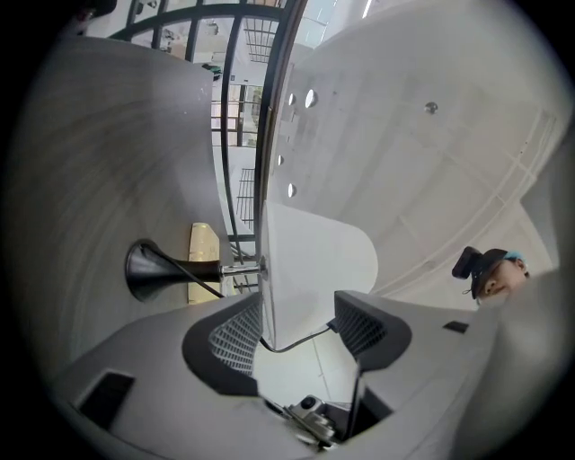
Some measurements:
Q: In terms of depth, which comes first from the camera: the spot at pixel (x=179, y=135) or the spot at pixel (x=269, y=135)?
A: the spot at pixel (x=179, y=135)
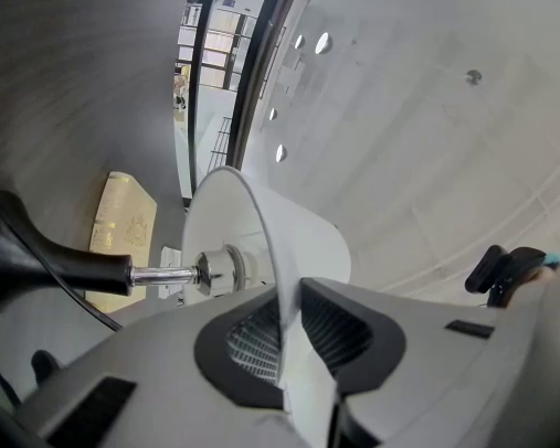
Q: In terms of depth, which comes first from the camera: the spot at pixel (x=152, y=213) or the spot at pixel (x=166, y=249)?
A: the spot at pixel (x=152, y=213)
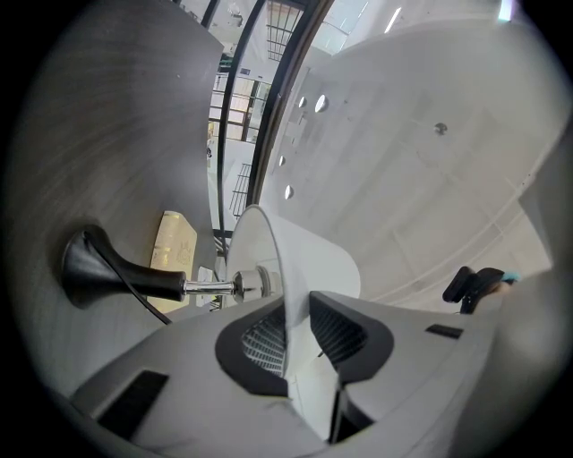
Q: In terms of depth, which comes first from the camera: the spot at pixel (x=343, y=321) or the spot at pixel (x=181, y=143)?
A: the spot at pixel (x=343, y=321)
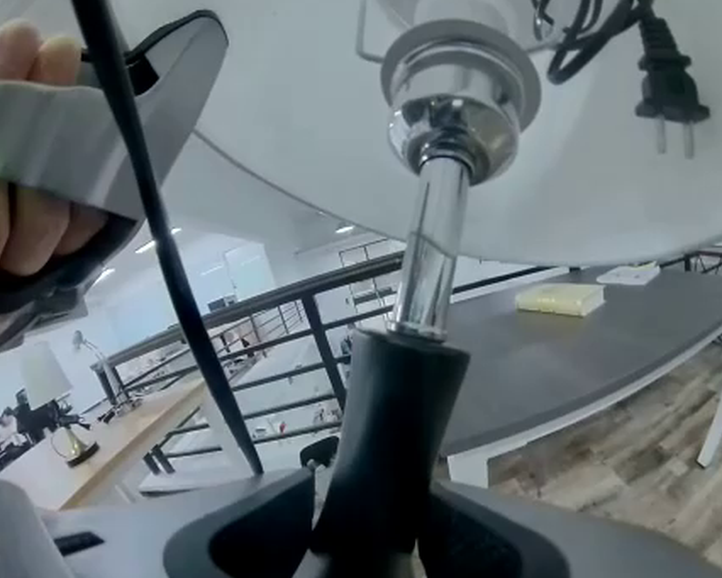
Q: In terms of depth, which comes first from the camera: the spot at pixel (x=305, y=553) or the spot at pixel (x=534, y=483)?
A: the spot at pixel (x=305, y=553)
